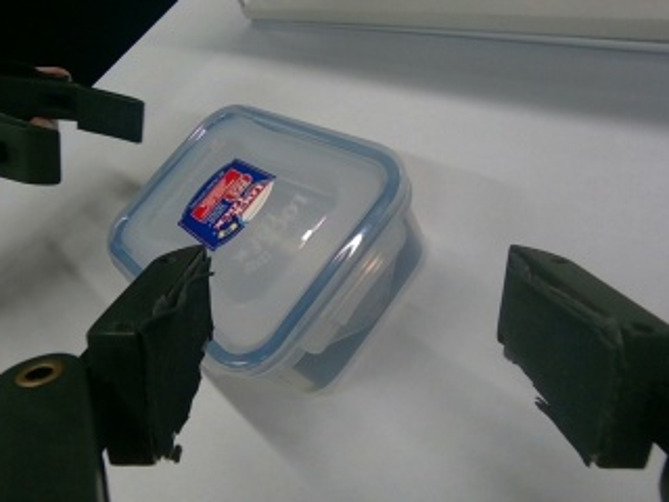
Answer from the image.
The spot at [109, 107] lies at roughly 0.250 m from the camera.
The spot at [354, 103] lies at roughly 0.262 m from the camera.
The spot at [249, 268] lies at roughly 0.156 m from the camera.
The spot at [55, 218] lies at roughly 0.342 m from the camera.
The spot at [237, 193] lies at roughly 0.178 m from the camera.
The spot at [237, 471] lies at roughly 0.175 m from the camera.
